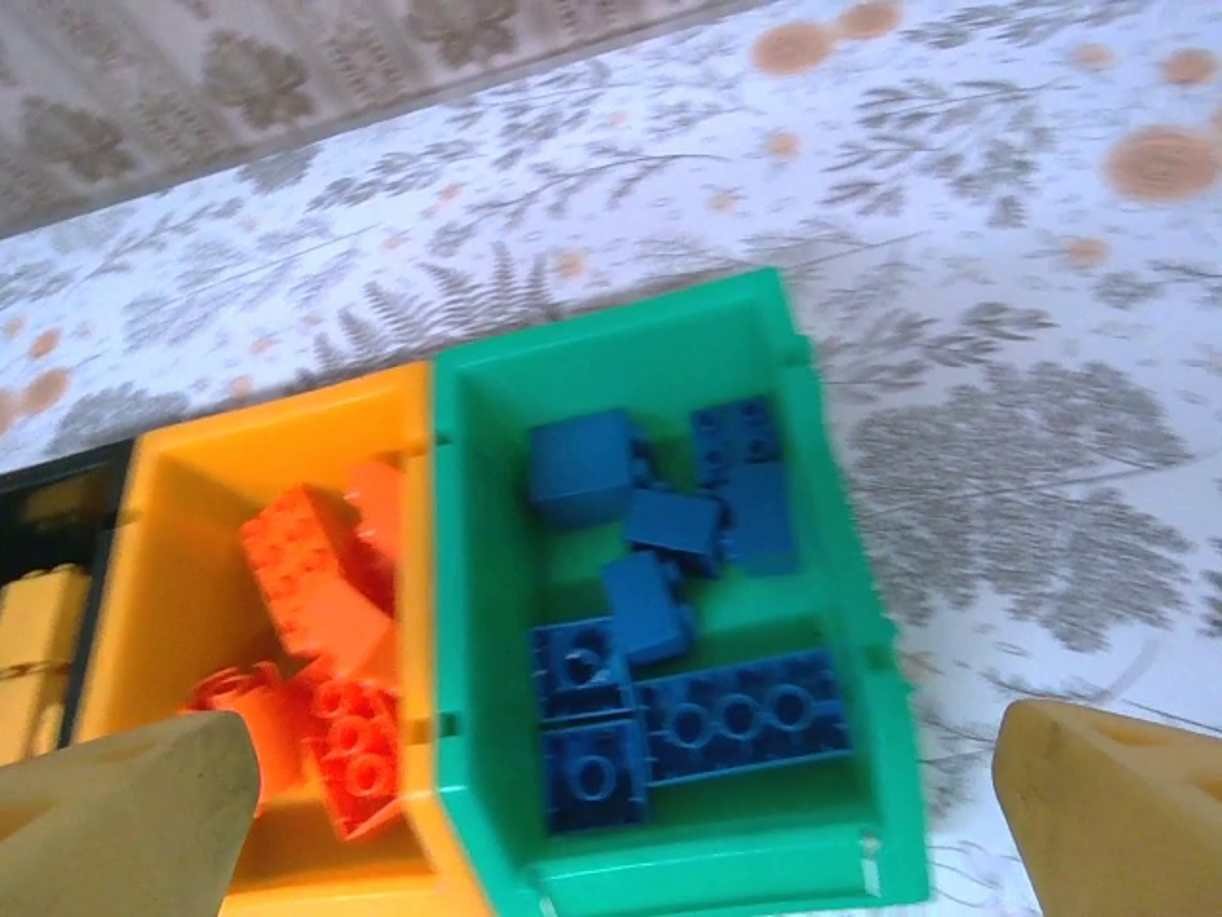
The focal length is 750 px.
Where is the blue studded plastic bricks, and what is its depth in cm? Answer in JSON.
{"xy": [669, 631], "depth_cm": 23.8}
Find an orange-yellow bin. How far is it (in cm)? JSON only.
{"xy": [170, 497], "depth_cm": 27.0}
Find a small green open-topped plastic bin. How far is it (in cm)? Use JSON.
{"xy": [848, 574], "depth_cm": 18.9}
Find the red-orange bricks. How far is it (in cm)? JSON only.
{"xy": [317, 602], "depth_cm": 24.0}
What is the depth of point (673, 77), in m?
0.40
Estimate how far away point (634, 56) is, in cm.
41.5
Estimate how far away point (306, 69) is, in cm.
46.1
